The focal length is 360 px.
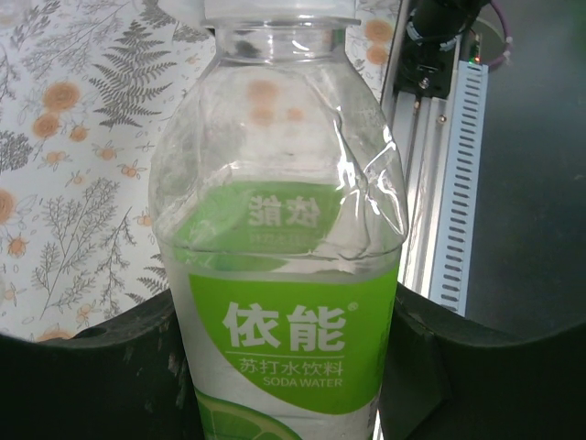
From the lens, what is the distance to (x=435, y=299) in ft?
1.239

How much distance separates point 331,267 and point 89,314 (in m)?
0.361

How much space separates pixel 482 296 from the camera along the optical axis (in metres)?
0.383

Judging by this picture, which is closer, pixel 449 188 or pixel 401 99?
pixel 449 188

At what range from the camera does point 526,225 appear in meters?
0.410

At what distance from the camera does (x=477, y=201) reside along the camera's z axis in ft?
1.365

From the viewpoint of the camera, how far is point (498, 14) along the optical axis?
1.624 feet

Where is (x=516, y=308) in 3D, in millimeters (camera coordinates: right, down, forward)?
(244, 94, 381)

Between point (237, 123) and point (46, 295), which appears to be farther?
point (46, 295)

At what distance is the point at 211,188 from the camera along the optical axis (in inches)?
2.90

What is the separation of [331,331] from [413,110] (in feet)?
1.426

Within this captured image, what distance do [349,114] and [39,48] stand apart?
20.67 inches

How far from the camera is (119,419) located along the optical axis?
0.061m

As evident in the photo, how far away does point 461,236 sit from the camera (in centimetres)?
40.1

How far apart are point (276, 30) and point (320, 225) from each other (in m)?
0.037

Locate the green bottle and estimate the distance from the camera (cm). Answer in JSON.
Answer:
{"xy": [293, 276], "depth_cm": 7.0}

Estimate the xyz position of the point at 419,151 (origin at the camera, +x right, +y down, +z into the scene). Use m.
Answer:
(0.157, -0.083, 0.431)

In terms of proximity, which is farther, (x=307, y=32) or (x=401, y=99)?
(x=401, y=99)
